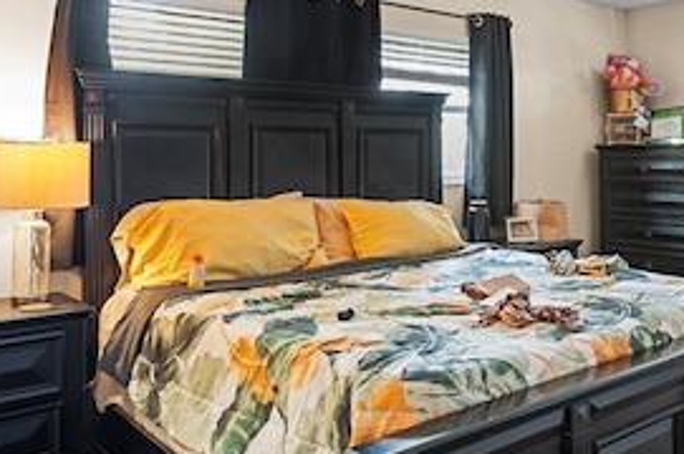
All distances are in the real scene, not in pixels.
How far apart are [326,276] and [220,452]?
43.9 inches

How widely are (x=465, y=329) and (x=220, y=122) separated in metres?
1.85

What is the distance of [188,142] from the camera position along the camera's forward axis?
12.4ft

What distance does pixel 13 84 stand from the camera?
357 centimetres

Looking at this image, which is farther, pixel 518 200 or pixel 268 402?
pixel 518 200

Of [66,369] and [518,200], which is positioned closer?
[66,369]

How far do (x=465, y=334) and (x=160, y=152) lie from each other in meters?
1.86

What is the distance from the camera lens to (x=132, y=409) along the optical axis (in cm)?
311

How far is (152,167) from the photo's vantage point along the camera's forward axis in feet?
12.1

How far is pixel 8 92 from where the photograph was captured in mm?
3567

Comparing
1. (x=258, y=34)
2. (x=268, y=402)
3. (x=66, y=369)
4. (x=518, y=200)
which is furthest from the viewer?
(x=518, y=200)

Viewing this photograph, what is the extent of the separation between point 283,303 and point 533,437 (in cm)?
111

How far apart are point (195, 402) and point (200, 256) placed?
78 centimetres

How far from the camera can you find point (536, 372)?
2184 millimetres

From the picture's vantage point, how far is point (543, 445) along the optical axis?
7.03 ft

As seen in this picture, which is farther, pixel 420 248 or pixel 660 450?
pixel 420 248

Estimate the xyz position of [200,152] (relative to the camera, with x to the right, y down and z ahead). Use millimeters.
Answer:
(-639, -364, 3795)

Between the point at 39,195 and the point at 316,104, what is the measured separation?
4.73 feet

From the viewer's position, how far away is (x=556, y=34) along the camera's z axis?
5.54 m

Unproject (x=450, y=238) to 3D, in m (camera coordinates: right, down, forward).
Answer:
(0.56, 0.05, 3.98)

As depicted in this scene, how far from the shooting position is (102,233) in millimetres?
3582

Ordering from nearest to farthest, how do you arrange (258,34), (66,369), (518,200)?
(66,369) < (258,34) < (518,200)

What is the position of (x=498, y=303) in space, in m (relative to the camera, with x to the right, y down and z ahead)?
(0.54, 0.26, 2.66)
